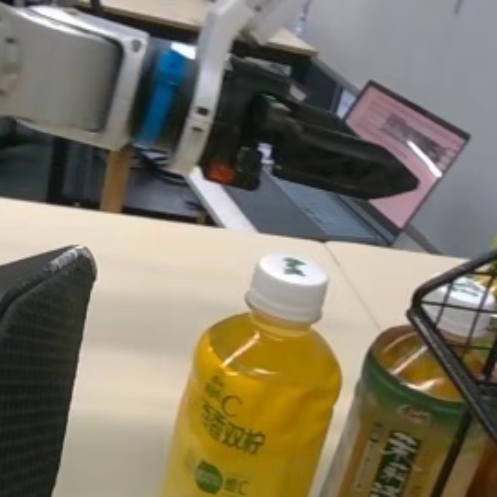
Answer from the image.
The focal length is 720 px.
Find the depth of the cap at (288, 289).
Depth: 11.2 in.
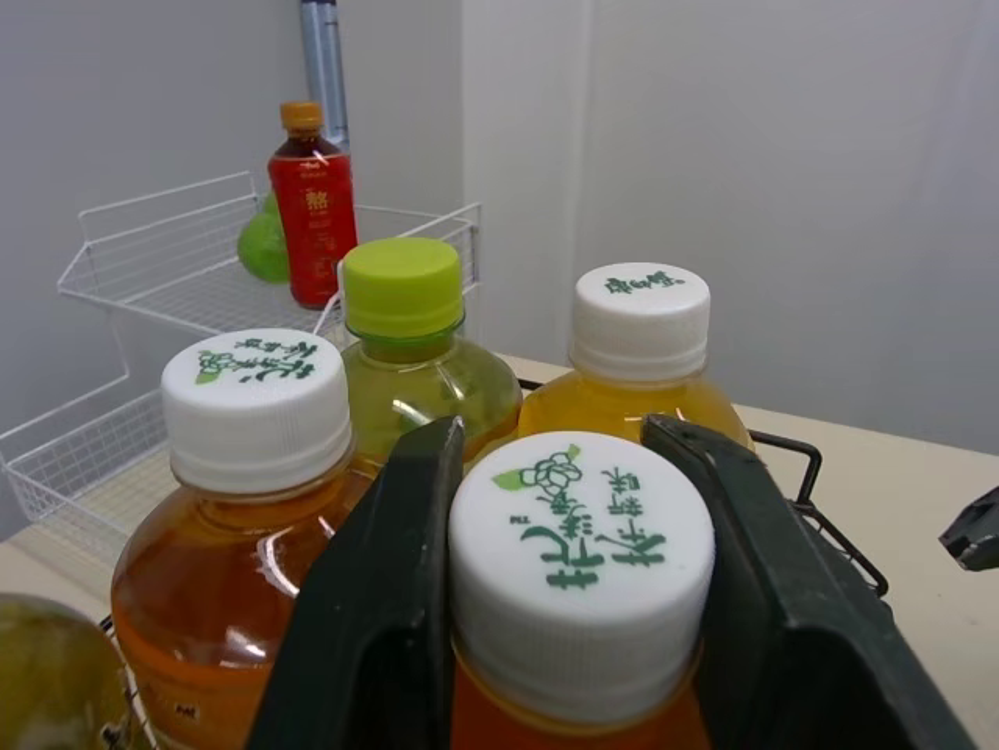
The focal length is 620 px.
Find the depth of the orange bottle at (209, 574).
Depth: 4.2 in.
